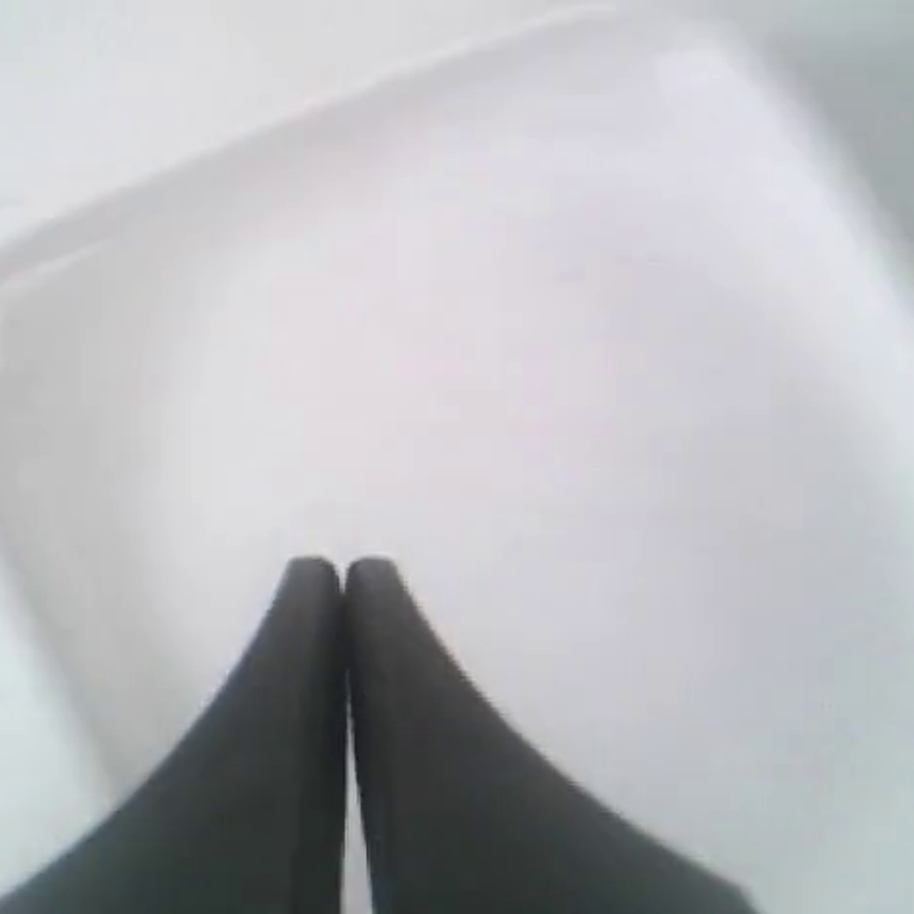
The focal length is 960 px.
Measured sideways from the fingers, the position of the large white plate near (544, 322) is 6 cm to the right.
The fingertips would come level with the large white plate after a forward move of 15 cm.
